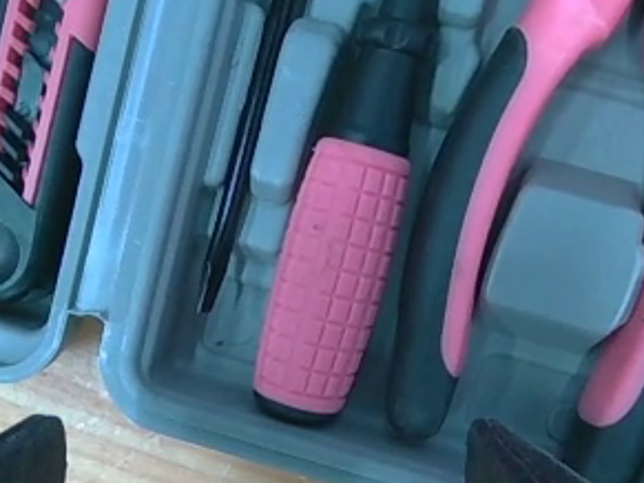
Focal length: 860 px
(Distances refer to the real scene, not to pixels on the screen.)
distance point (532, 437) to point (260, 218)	7.5 cm.
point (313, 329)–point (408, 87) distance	5.0 cm.
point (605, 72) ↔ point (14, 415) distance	15.3 cm.
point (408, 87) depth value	17.0 cm.
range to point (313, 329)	16.8 cm.
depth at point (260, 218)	18.0 cm.
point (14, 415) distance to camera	20.2 cm.
